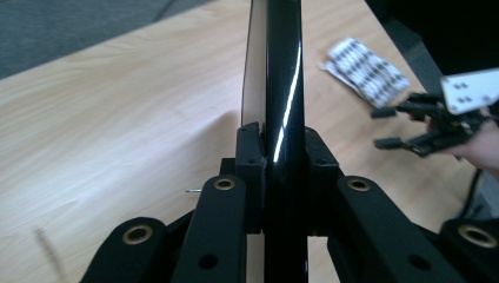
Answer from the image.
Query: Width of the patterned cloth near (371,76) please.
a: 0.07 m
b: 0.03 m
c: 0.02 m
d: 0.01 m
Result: a
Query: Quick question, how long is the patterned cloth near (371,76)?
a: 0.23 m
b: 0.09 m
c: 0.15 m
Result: c
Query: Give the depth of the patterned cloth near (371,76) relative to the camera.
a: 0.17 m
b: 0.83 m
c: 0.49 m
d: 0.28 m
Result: c
